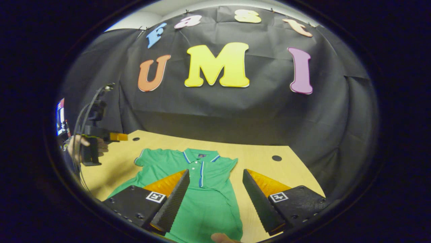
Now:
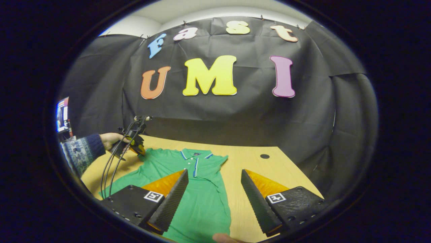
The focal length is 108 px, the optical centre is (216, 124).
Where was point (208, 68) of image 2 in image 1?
[215, 55]
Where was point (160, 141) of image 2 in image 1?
[159, 139]
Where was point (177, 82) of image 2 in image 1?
[178, 72]
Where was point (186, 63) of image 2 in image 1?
[188, 50]
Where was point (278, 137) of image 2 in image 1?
[292, 137]
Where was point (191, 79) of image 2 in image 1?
[195, 68]
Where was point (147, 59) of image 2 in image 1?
[145, 49]
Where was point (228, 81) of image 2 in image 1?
[239, 71]
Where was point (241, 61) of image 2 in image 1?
[254, 50]
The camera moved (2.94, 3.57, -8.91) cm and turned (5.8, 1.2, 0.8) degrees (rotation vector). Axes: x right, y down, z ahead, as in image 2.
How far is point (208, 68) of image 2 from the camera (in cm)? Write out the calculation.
Same point in image 1: (215, 55)
Lens distortion: too large to triangulate
Estimated depth ≈ 60.3 cm
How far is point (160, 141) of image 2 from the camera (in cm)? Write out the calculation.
Same point in image 1: (159, 139)
Lens distortion: too large to triangulate
Estimated depth ≈ 69.4 cm
